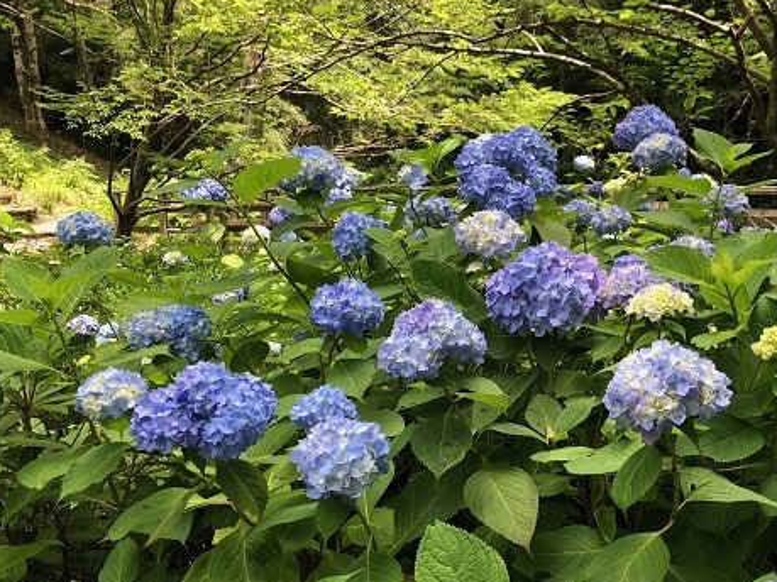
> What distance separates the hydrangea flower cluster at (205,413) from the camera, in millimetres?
1313
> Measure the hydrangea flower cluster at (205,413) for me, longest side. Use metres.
0.175
